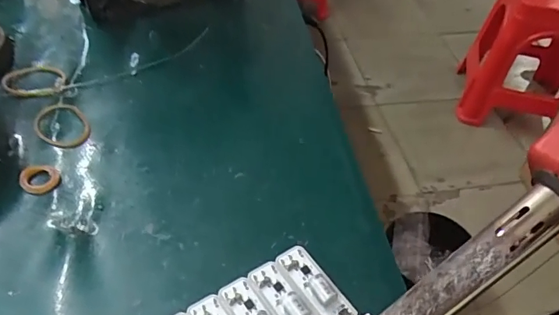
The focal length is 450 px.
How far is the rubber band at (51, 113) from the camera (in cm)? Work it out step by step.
Opposite edges: (34, 126), (90, 126)
Real size ≈ 3.2 cm
Size in pixels = 90 - 34 = 56 px
Distance = focal length · real size / size in pixels = 450 · 3.2 / 56 = 25.7 cm
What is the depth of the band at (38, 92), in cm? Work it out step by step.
Opposite edges: (1, 84), (67, 78)
Real size ≈ 4.1 cm
Size in pixels = √((67 - 1)² + (84 - 78)²) = 66 px
Distance = focal length · real size / size in pixels = 450 · 4.1 / 66 = 28.0 cm
